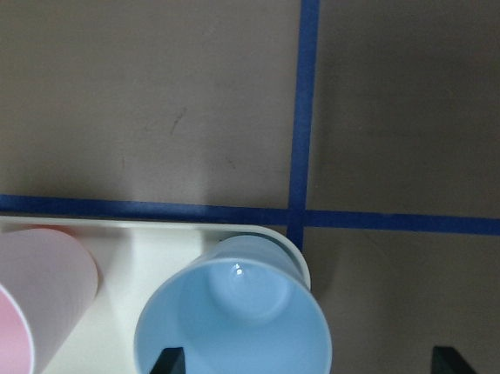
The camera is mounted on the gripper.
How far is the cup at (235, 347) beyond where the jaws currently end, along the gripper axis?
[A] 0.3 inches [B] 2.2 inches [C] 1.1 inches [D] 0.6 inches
B
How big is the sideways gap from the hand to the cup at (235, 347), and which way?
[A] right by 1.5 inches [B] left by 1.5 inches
B
